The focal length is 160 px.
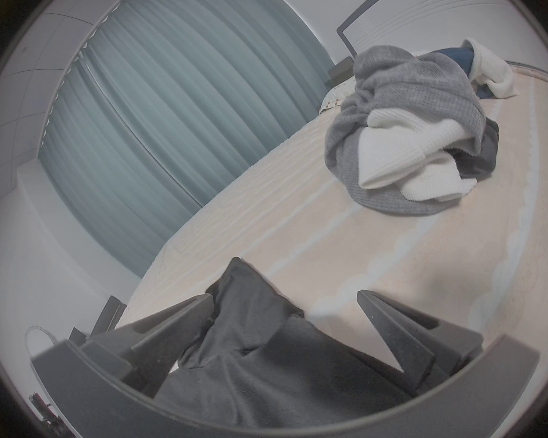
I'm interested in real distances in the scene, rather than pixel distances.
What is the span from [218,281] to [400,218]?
0.23 meters

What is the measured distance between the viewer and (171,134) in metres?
1.07

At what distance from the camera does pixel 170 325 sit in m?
0.05

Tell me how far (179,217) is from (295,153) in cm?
138.3

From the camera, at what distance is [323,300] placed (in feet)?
0.39

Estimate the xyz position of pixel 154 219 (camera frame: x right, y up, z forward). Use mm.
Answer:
(-1240, -10, 1415)

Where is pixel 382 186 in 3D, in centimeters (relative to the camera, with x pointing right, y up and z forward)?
(9.3, 2.8, 11.7)

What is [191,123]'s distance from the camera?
1062 mm

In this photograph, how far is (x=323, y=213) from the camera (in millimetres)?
198

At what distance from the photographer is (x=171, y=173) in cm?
122.6

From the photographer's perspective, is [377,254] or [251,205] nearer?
[377,254]

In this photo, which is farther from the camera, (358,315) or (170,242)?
(170,242)

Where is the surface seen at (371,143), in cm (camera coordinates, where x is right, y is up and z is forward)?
(8.7, 6.8, 11.7)

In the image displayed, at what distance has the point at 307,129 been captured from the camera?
707mm

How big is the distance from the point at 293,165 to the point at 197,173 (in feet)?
3.69

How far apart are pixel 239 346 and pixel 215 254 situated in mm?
239

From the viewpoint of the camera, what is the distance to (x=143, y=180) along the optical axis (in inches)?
47.84

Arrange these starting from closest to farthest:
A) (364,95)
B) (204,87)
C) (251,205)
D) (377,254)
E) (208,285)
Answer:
(377,254) < (364,95) < (208,285) < (251,205) < (204,87)

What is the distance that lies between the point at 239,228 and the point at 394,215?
0.29 meters

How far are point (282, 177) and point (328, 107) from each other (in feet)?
2.38

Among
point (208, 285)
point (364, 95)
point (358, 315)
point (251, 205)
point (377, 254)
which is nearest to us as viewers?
point (358, 315)

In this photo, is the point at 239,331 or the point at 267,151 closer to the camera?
the point at 239,331

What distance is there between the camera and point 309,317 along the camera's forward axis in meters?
0.12
